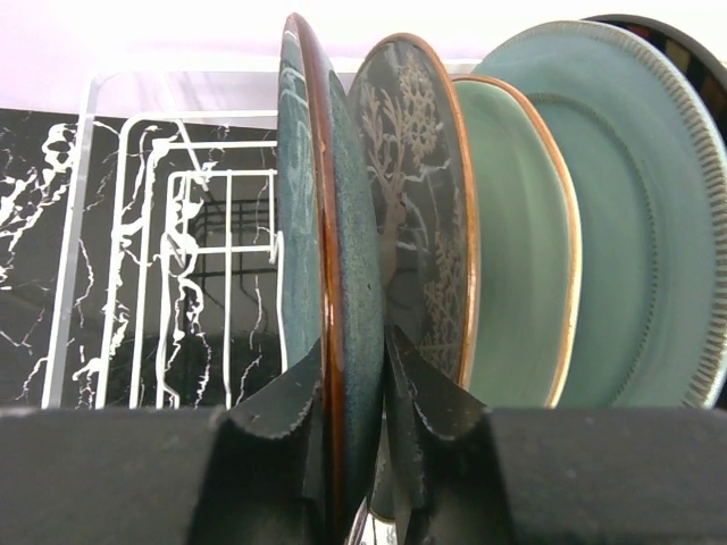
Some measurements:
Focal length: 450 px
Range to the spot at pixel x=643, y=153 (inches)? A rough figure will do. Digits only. 6
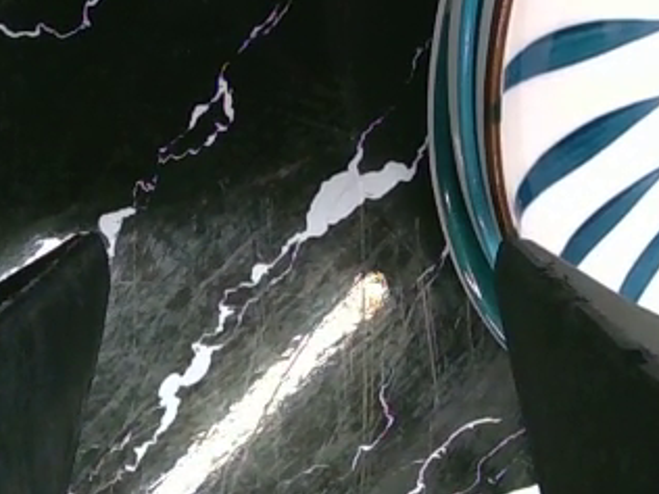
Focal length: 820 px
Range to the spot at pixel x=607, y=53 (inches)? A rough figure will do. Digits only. 6
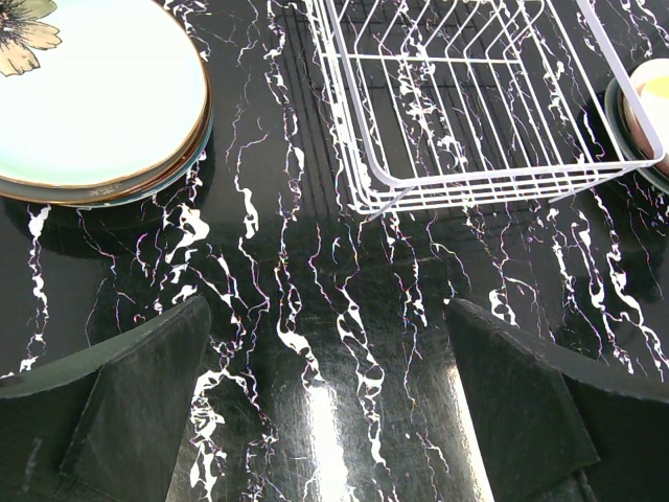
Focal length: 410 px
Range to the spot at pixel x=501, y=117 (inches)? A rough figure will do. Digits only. 20
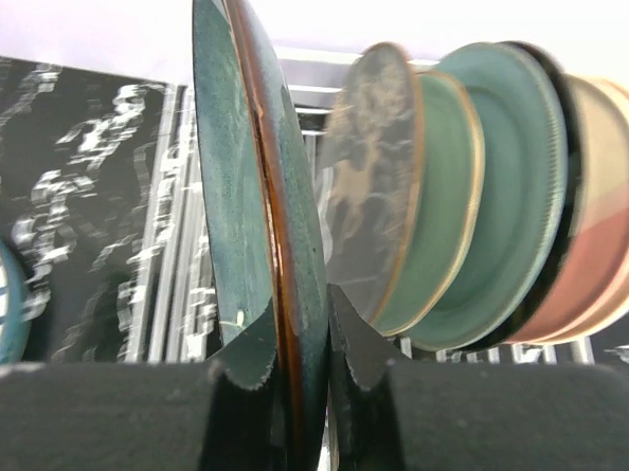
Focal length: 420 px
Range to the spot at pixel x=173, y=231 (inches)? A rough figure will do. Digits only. 16
